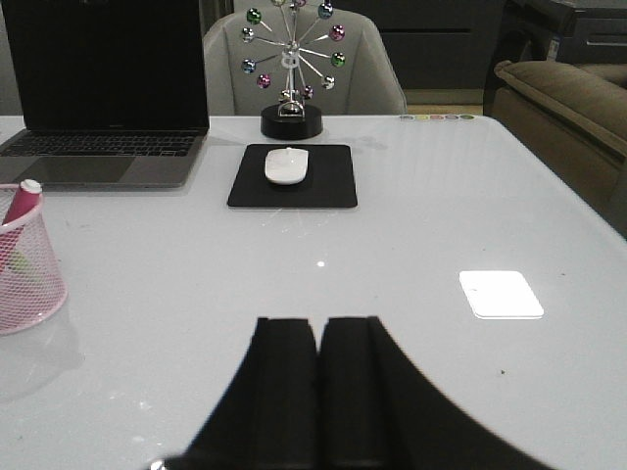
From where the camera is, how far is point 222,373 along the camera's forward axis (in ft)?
1.217

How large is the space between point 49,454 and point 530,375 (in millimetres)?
343

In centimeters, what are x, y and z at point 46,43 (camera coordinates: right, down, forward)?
(-40.9, -27.9, 75.5)

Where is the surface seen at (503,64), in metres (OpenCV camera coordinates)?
(0.654, -0.542, 1.651)

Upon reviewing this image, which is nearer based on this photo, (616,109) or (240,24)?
(240,24)

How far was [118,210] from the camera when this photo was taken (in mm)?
589

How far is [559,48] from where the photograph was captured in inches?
64.19

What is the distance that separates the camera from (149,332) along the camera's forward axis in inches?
16.11

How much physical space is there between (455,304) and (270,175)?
0.297 meters

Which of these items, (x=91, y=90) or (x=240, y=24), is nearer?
(x=91, y=90)

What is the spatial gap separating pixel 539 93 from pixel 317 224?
1142 millimetres

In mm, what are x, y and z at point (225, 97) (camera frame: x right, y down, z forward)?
(-175, -261, 998)

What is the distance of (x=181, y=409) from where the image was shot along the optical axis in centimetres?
34.3

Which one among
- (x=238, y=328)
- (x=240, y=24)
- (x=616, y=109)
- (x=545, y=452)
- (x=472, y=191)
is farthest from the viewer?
(x=616, y=109)

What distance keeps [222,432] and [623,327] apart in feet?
1.461

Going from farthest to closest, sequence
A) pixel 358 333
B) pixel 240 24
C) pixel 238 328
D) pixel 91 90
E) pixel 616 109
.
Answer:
pixel 616 109, pixel 240 24, pixel 91 90, pixel 238 328, pixel 358 333

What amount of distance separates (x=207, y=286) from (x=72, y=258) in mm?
154

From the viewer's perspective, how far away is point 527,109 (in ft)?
4.795

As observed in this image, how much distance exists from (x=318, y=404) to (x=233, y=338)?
0.328 m

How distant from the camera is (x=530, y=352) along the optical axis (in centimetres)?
39.1

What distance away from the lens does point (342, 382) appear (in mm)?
93

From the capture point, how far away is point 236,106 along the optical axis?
3.379 ft
